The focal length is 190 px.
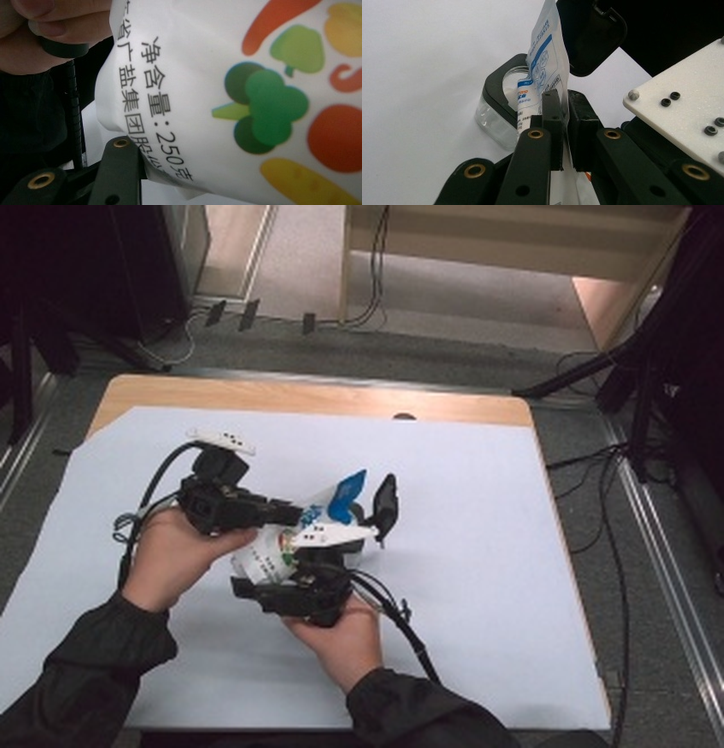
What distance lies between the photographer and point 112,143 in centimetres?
8.7

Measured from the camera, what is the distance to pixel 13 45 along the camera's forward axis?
0.128 meters

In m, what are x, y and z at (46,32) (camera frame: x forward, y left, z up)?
(0.120, 0.087, 0.045)

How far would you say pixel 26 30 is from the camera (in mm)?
129

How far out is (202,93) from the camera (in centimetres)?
6.1

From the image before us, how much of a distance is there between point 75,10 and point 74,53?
3.2cm

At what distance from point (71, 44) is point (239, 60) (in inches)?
4.99

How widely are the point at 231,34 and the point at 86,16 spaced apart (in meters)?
0.111

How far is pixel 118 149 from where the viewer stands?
0.084 metres

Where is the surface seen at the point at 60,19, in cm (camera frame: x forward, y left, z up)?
(11.7, 7.6, 5.2)

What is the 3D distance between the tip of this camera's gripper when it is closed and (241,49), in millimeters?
63

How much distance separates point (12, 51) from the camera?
129 millimetres

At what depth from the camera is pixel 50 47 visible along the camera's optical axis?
0.429 feet

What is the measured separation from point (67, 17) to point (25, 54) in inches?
1.87

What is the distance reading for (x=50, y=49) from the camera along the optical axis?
0.433 ft

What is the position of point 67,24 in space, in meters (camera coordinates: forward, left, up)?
(0.121, 0.074, 0.051)

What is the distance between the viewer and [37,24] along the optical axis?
117 millimetres

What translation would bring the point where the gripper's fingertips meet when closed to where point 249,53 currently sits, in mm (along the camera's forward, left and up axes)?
(-60, -11, 20)
